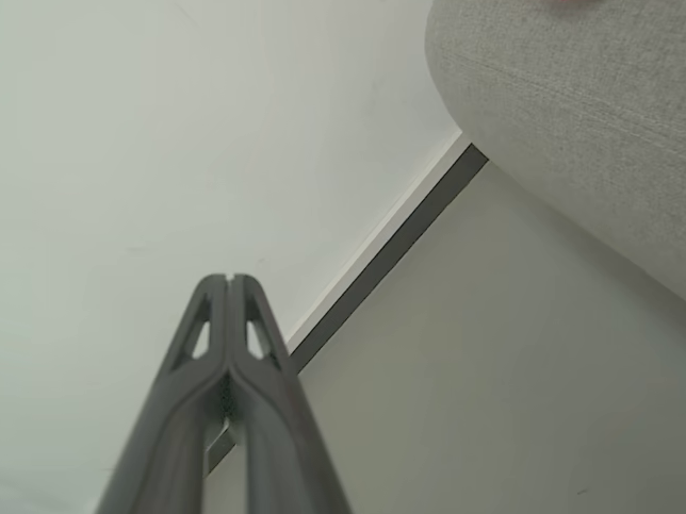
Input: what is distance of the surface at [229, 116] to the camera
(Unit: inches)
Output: It's 27.0 inches away.
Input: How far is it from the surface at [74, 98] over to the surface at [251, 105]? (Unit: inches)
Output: Roughly 9.0 inches in a straight line.
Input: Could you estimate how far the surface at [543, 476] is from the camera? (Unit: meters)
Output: The surface at [543, 476] sits about 0.566 meters away.
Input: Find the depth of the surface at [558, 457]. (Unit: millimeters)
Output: It's 563 millimeters away.
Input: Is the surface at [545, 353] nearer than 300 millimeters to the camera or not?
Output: no
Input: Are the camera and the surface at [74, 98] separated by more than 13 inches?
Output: yes
